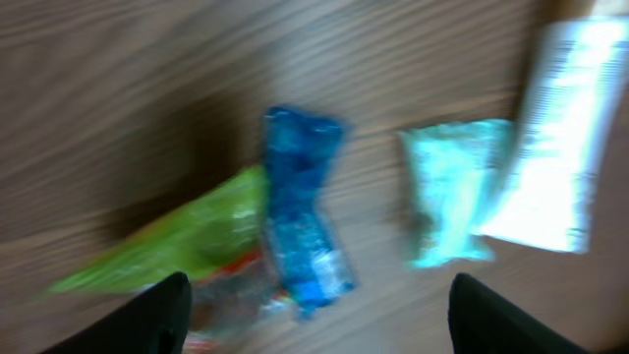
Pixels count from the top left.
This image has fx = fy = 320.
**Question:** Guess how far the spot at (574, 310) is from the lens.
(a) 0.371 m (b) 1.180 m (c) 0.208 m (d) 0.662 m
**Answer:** a

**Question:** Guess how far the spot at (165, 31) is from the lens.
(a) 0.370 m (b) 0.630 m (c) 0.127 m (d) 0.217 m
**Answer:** d

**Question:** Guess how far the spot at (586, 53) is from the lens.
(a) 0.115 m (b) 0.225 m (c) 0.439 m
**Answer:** b

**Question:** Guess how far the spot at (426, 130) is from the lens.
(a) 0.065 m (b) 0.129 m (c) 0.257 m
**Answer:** c

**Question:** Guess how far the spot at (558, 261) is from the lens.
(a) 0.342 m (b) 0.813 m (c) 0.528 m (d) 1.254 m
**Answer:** a

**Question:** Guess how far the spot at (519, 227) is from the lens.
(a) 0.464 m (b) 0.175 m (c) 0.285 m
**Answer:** c

